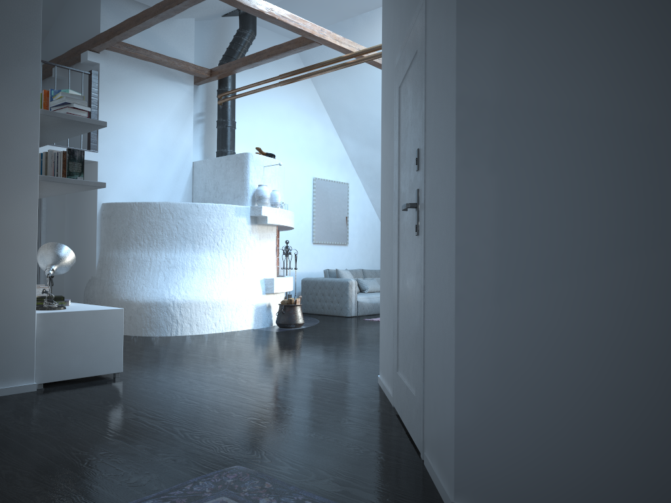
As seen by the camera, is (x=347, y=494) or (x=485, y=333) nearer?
(x=485, y=333)

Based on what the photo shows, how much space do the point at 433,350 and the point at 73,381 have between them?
2915 millimetres

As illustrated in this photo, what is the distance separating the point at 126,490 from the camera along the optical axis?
2163mm

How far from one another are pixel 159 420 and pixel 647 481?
7.80 feet

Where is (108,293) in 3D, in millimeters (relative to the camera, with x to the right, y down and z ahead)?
(-2725, 507, 6973)

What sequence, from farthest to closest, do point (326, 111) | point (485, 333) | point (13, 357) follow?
point (326, 111) > point (13, 357) > point (485, 333)

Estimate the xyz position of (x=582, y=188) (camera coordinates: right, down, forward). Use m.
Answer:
(0.73, -0.19, 1.71)

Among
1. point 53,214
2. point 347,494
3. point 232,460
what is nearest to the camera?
point 347,494

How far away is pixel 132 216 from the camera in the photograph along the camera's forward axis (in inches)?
282

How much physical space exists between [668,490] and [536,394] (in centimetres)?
41

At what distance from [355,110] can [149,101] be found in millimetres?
3878

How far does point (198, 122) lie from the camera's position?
8.67 m

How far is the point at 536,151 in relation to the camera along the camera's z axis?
1.81 meters

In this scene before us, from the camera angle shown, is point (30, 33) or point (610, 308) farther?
point (30, 33)

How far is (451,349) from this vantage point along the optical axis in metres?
2.03

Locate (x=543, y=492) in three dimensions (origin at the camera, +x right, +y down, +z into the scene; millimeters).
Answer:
(634, 733, 1770)

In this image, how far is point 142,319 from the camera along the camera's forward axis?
6.66 metres

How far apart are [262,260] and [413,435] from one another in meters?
5.23

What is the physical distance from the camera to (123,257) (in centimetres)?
711

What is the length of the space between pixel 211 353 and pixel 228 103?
14.4 feet

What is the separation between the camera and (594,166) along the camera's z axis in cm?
169

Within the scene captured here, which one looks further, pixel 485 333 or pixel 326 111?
pixel 326 111

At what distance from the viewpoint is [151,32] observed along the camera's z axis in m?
7.90
